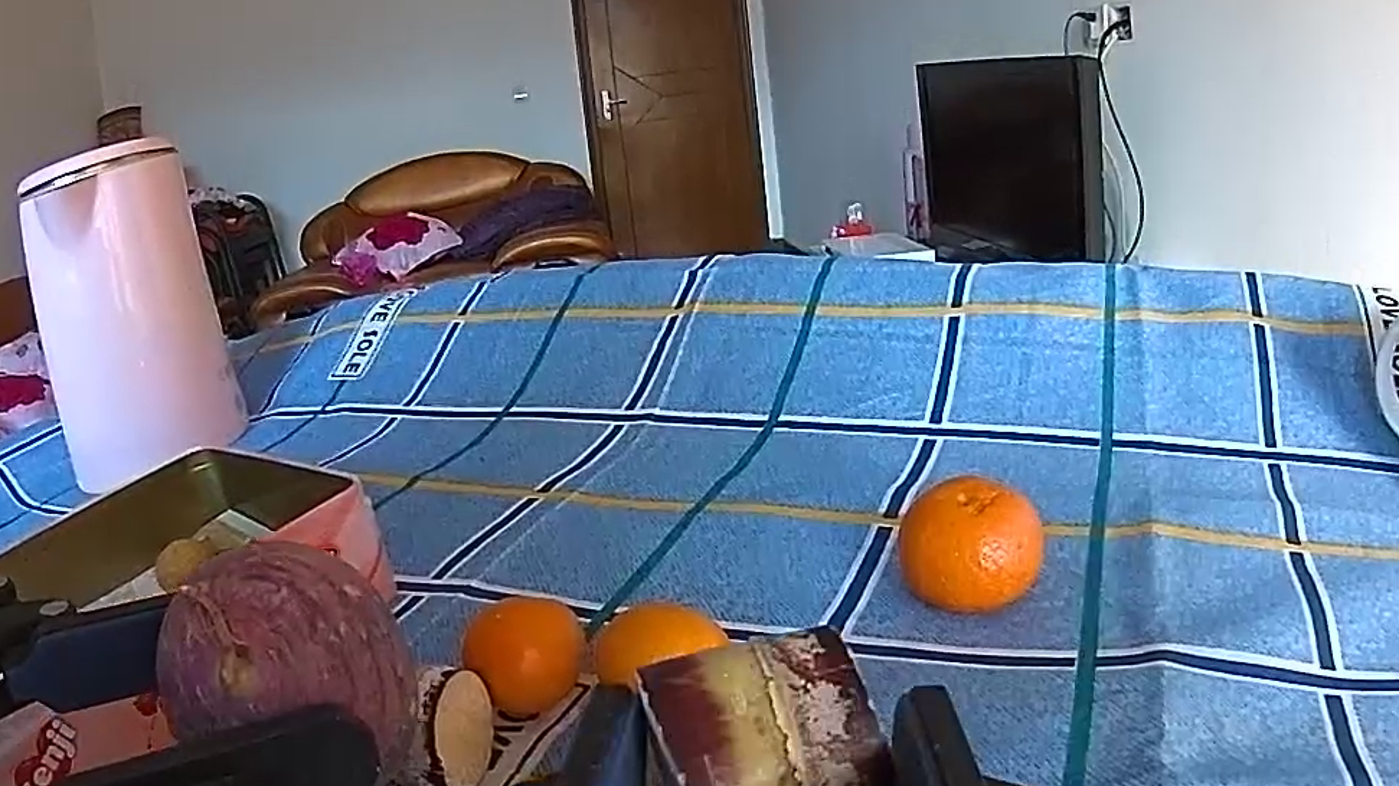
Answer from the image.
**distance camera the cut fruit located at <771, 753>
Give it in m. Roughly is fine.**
about 0.11 meters

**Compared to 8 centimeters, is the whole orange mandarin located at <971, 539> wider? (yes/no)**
no

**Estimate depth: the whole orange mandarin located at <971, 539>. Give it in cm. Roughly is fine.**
about 27 centimeters

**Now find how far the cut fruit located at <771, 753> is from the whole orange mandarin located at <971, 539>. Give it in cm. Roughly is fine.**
about 17 centimeters

